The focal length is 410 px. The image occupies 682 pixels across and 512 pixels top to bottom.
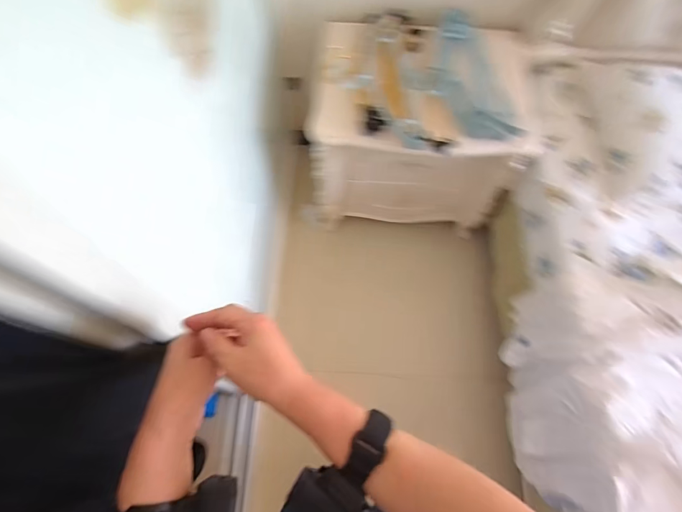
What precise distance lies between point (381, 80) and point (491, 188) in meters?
0.449

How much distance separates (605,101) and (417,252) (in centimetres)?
75.1

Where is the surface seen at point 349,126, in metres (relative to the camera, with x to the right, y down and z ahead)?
(0.021, -0.310, 0.974)

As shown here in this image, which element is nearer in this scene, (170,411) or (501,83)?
(170,411)

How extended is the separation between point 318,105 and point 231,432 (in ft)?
3.005

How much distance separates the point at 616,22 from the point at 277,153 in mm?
1018

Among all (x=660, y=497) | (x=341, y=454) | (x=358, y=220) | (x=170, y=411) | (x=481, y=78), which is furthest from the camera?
(x=358, y=220)

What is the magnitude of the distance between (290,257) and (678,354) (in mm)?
1142

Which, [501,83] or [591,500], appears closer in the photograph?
[591,500]

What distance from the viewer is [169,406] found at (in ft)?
1.171

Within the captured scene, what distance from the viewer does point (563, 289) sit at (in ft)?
3.052

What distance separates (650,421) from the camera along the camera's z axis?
2.671 feet

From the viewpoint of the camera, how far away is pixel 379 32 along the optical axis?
1.039 meters

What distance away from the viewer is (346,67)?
102.0 centimetres

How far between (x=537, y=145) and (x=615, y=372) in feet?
1.806

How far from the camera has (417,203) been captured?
4.399 ft

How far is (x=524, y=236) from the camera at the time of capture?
1.130 meters

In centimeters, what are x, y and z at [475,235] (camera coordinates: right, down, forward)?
(47.3, -7.3, 142.8)

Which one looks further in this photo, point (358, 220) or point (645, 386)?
point (358, 220)

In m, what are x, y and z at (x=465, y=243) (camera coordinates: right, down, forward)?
(0.451, -0.046, 1.474)

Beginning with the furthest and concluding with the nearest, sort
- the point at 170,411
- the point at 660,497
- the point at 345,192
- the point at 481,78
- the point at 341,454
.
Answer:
the point at 345,192 → the point at 481,78 → the point at 660,497 → the point at 170,411 → the point at 341,454

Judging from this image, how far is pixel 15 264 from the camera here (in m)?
0.308

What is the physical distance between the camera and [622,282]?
36.58 inches
